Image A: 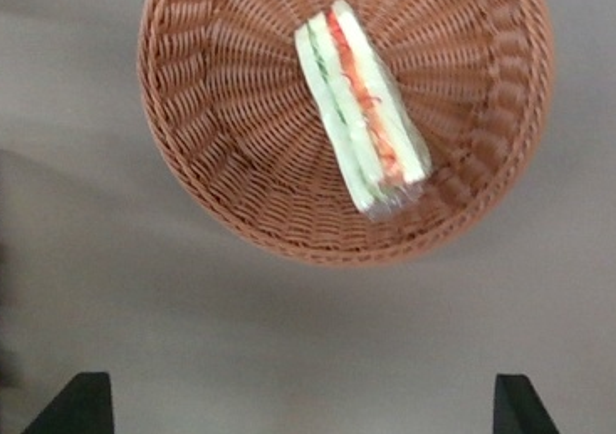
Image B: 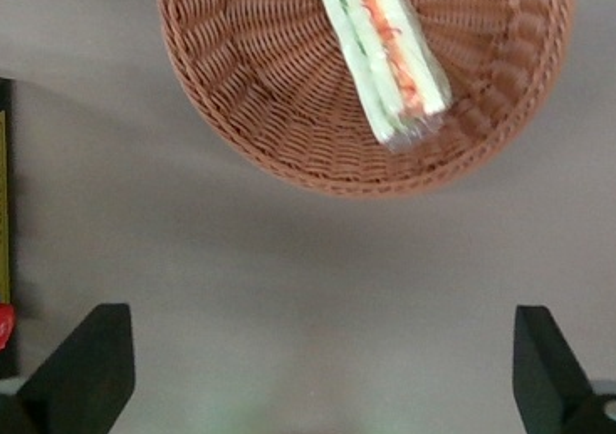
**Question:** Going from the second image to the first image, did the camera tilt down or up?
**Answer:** up

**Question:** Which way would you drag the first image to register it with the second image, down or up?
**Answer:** up

